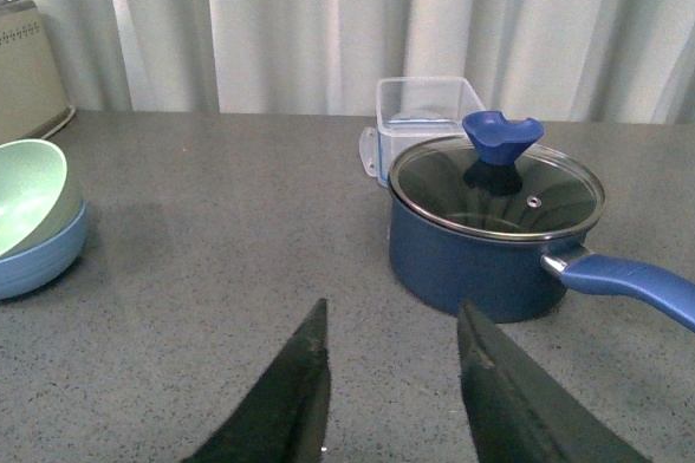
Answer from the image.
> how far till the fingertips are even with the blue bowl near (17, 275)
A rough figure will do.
It's 21 centimeters.
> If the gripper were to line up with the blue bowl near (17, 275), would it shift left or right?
Left!
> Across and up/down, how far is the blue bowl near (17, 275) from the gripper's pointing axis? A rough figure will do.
It's 27 centimeters left and 16 centimeters down.
